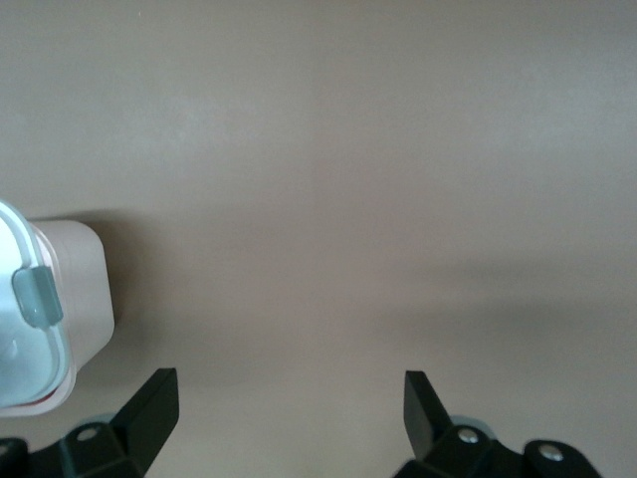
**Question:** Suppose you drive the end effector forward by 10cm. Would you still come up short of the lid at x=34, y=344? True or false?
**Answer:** true

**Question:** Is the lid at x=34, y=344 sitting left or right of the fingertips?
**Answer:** left

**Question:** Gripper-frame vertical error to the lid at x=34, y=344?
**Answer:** down 8.1cm

